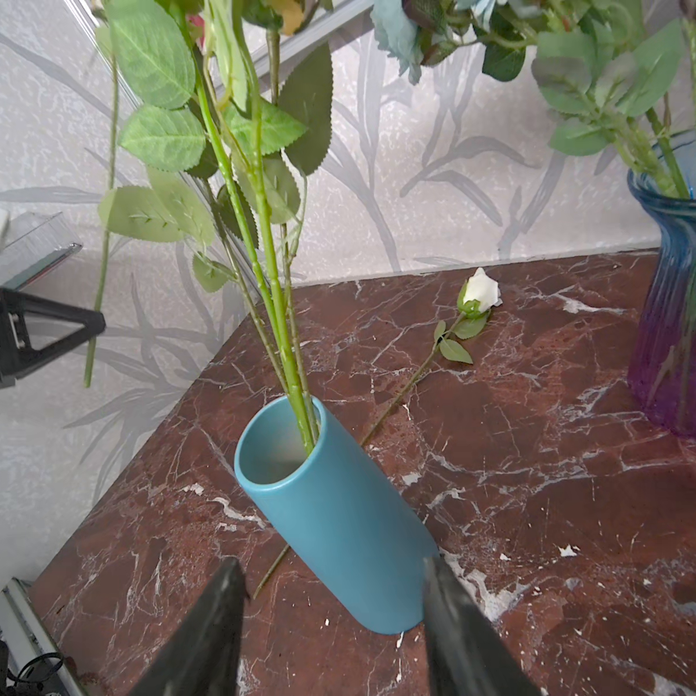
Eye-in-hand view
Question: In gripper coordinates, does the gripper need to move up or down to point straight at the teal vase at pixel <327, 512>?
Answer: down

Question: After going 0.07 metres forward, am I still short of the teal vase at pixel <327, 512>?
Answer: yes

